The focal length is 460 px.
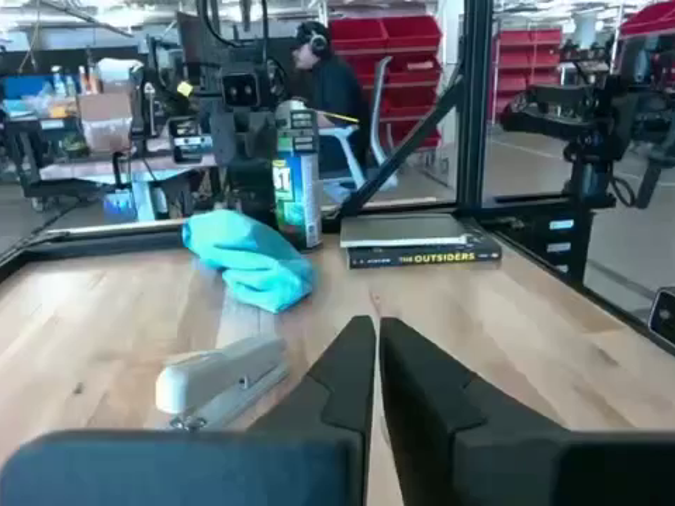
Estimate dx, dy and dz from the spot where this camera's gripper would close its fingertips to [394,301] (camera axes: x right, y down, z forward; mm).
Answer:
(55, 35, 410)

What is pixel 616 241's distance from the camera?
2815 millimetres

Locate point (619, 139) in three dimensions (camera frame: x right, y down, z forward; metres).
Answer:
(0.449, -0.180, 0.719)

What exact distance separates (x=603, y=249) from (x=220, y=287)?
9.016 ft

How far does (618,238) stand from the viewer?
2864 millimetres

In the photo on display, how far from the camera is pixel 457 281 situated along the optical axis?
0.558m

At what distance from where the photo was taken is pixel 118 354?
441mm

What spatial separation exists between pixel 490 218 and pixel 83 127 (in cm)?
227.7

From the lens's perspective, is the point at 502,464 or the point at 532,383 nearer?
the point at 502,464

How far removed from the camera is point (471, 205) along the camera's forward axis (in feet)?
2.562

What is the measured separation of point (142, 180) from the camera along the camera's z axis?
2.109m

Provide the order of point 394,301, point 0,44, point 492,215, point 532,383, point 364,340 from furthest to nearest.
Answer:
point 0,44 → point 492,215 → point 394,301 → point 532,383 → point 364,340

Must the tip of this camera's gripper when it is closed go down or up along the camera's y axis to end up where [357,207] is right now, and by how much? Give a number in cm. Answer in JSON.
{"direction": "up", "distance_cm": 9.6}

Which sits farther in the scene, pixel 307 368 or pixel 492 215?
pixel 492 215

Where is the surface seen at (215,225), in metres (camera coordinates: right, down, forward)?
(-0.163, -0.037, 0.613)

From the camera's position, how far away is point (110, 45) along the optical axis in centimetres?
440.4

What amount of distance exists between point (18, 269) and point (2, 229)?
3500 millimetres

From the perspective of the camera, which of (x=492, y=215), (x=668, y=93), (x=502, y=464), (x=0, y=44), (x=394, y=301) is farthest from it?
(x=0, y=44)

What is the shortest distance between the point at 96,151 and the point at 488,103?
7.073 feet

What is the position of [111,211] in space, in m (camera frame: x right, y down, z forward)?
(-1.261, -0.232, 2.539)

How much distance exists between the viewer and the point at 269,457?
0.036 m

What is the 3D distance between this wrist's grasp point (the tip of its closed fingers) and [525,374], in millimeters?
317

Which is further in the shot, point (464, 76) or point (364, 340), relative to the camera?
point (464, 76)

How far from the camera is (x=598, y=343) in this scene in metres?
0.415

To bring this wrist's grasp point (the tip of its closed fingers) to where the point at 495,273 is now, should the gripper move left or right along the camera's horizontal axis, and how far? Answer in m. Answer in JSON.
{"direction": "right", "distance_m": 0.190}

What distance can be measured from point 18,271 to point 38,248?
0.181 ft

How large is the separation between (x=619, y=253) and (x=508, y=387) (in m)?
2.715
